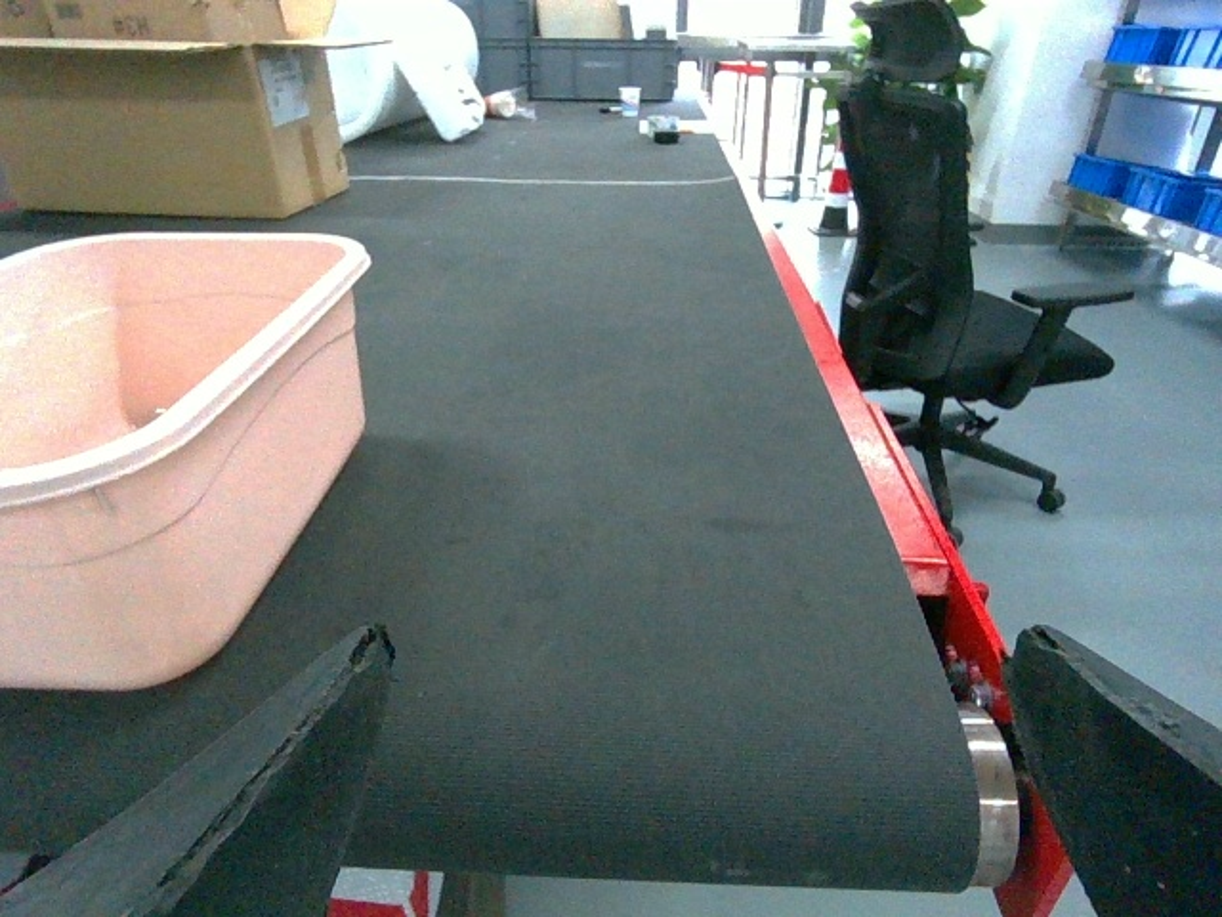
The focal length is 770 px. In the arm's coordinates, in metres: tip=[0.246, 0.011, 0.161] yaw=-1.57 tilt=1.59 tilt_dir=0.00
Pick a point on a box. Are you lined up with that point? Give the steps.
Box: at (151, 440)
Where the gripper would land, going straight down: below the image
Error right in the image ≈ -0.195 m
Error up in the image ≈ 0.182 m
Image right, in the arm's axes = (cos(yaw), sin(yaw)) = (cos(-1.57), sin(-1.57)) = (0.001, -1.000)
Image up, in the arm's axes = (-sin(yaw), cos(yaw)) = (1.000, 0.001)
Move = error right · image right + error up · image up = -0.195 · (0.001, -1.000) + 0.182 · (1.000, 0.001) = (0.182, 0.195) m
Goal = tip + move = (0.246, 0.011) + (0.182, 0.195) = (0.428, 0.206) m
Distance to move = √(0.182² + 0.195²) = 0.267 m
Lined up (within 0.02 m)? 0.267 ≥ 0.02, so no
